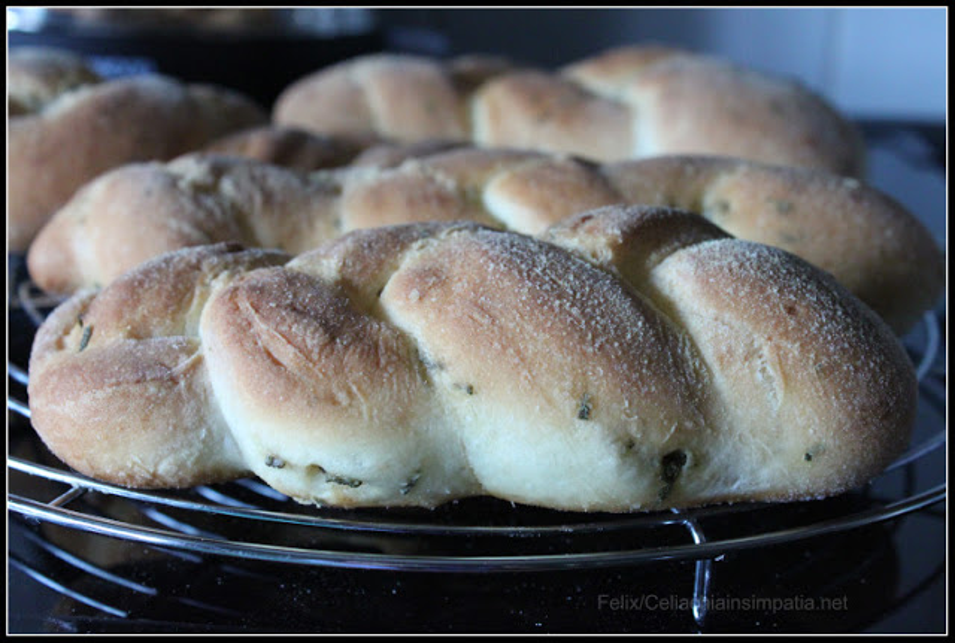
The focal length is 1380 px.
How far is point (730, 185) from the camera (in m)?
0.384
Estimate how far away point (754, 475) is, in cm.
30.1
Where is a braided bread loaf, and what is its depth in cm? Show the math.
Pixel: (490, 200)
Opposite edges: (64, 208), (930, 237)
Size in pixels = √((930 - 64)² + (237 - 208)²) = 866 px
Real size ≈ 24.0 cm
Distance from the camera = focal length × real size / size in pixels = 1380 × 24.0 / 866 = 38.2 cm
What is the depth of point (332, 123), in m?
0.508
